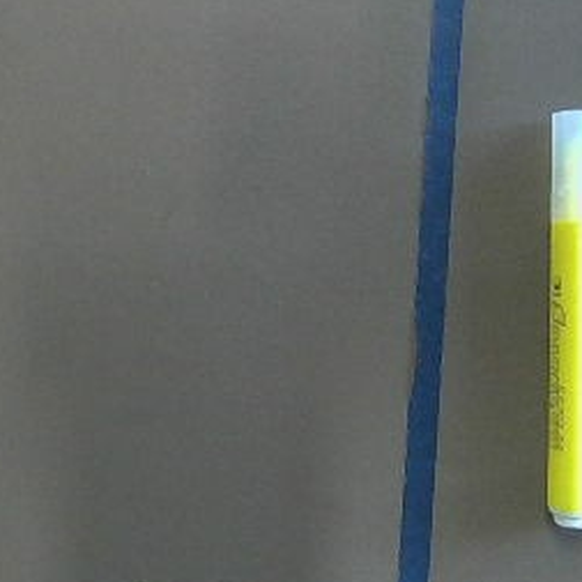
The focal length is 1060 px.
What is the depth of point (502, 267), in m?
0.353
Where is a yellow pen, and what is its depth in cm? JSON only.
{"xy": [578, 132], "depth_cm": 33.9}
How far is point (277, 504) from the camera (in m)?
0.361
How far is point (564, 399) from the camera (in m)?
0.338
